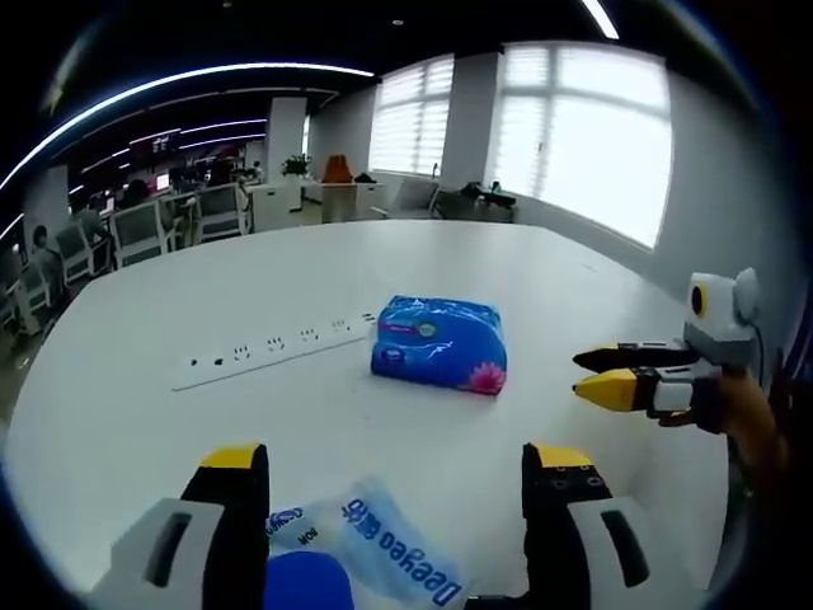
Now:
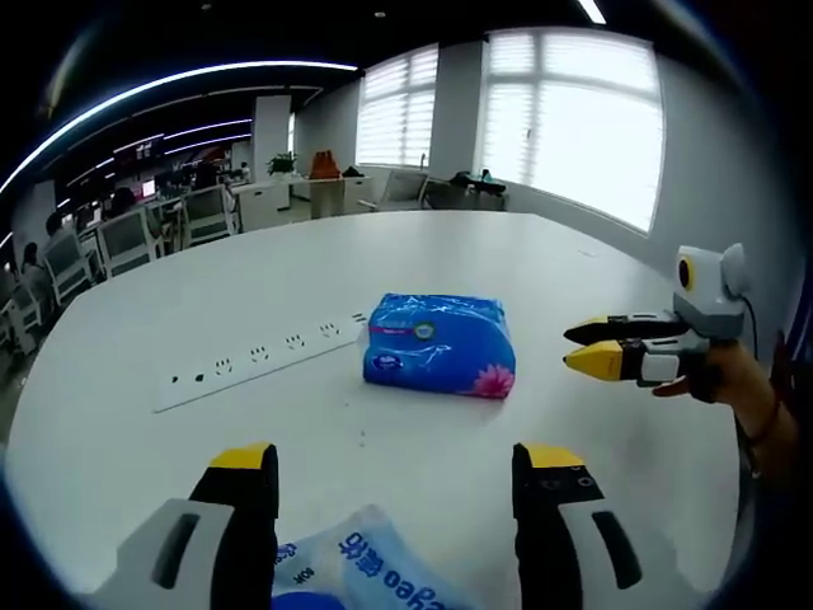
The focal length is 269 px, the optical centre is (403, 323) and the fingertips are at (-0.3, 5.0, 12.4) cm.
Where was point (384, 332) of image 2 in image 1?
[391, 329]
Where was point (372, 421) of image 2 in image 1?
[377, 407]
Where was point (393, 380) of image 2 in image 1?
[397, 371]
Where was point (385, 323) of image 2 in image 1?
[392, 321]
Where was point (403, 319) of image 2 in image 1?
[409, 318]
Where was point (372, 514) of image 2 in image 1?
[373, 484]
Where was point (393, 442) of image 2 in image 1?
[394, 425]
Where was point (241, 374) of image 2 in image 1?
[258, 360]
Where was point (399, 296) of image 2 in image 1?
[406, 298]
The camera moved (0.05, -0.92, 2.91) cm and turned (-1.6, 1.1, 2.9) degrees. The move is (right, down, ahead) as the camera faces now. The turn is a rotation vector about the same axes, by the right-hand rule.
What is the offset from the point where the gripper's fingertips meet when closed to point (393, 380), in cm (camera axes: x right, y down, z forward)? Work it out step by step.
In image 1: (397, 371)
Lens distortion: small
Corrected for the turn = (397, 371) rotated by (1.6, -1.1, -2.9) degrees = (394, 364)
Parallax in y = 364 − 380 = -16 px
Pixels from centre = 364 − 323 = 41 px
Depth = (focal length × move down − pixels from centre × move ahead) ÷ parallax = (269 × (-0.92) − 41 × 2.91) ÷ (-16) = (-247.48 − 119.31) ÷ (-16) = -366.79 ÷ (-16) = 22.9 cm
Right of the camera = (x − centre x) × depth ÷ focal length = (393 − 403) × 22.9 ÷ 269 = -0.9 cm
Down from the camera = (y − centre y) × depth ÷ focal length = (380 − 323) × 22.9 ÷ 269 = 4.9 cm
Offset = (right, down, depth) − fingertips = (-0.9, 4.9, 22.9) − (-0.3, 5.0, 12.4) = (-0.6, -0.1, 10.5) cm
Between the fingers? no
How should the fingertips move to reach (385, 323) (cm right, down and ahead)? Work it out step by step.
In image 1: (392, 321)
Lens distortion: small
Corrected for the turn = (392, 321) rotated by (1.6, -1.1, -2.9) degrees = (387, 314)
Parallax in y = 314 − 323 = -9 px, too small to triangulate
Depth by eye ≈ 23.4 cm
Right of the camera = (x − centre x) × depth ÷ focal length = (385 − 403) × 23.4 ÷ 269 = -1.6 cm
Down from the camera = (y − centre y) × depth ÷ focal length = (323 − 323) × 23.4 ÷ 269 = 0.0 cm
Offset = (right, down, depth) − fingertips = (-1.6, 0.0, 23.4) − (-0.3, 5.0, 12.4) = (-1.3, -5.0, 11.0) cm
Between the fingers? no
